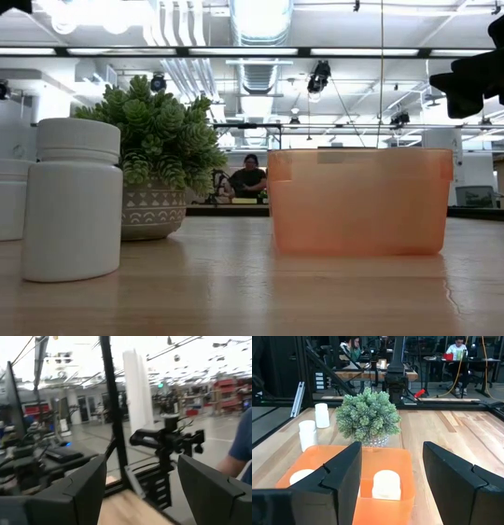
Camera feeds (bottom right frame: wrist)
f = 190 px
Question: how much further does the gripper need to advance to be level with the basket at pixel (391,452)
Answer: Around 20.3 cm to go.

